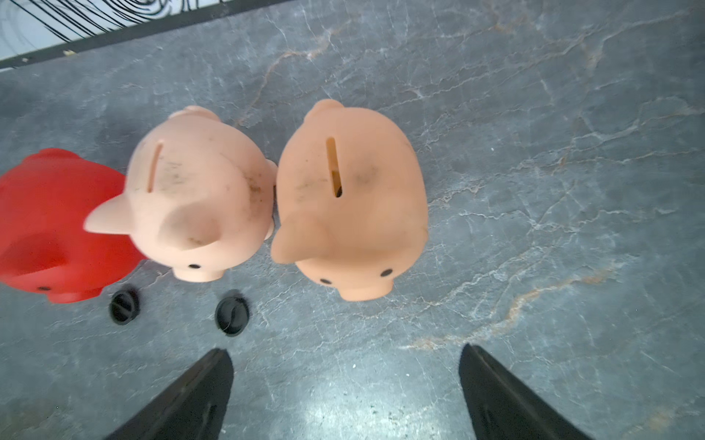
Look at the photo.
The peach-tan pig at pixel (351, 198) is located 7 centimetres from the end effector's fingertips.
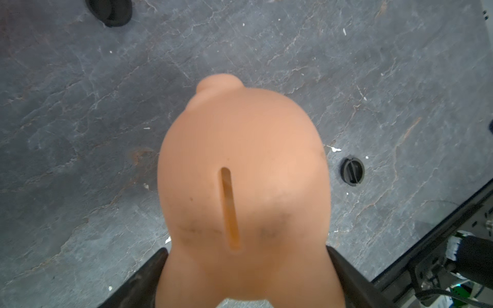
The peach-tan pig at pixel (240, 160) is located 6 centimetres from the end effector's fingertips.
